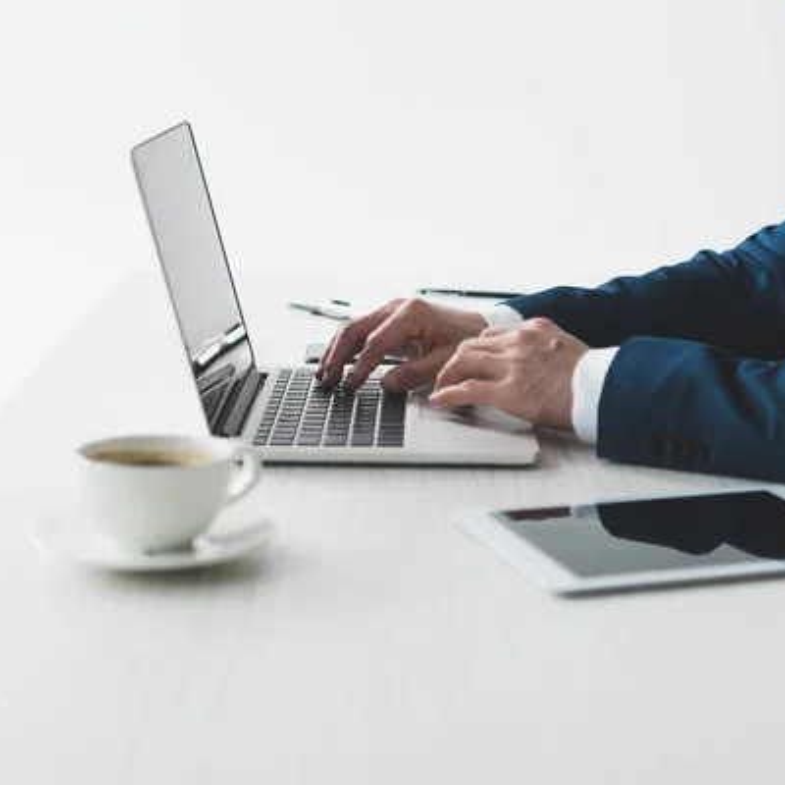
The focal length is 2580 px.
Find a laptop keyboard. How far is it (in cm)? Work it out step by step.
Location: (330, 415)
Edges: (263, 413), (405, 417)
Apparent size = √((405 − 263)² + (417 − 413)²) = 142 px
Physical size ≈ 10.3 cm
Distance from the camera = focal length × physical size ÷ apparent size = 2580 × 10.3 ÷ 142 = 187.1 cm
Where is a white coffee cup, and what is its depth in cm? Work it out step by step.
Location: (161, 487)
Edges: (81, 497), (260, 471)
Apparent size = √((260 − 81)² + (497 − 471)²) = 181 px
Physical size ≈ 10.8 cm
Distance from the camera = focal length × physical size ÷ apparent size = 2580 × 10.8 ÷ 181 = 153.9 cm
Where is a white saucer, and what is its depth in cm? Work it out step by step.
Location: (112, 556)
Edges: (34, 540), (265, 544)
Apparent size = √((265 − 34)² + (544 − 540)²) = 231 px
Physical size ≈ 14.1 cm
Distance from the camera = focal length × physical size ÷ apparent size = 2580 × 14.1 ÷ 231 = 157.5 cm
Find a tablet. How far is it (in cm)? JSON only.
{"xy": [683, 538], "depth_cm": 162.2}
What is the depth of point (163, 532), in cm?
153.8
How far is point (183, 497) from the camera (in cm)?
153.4
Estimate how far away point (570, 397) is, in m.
1.844
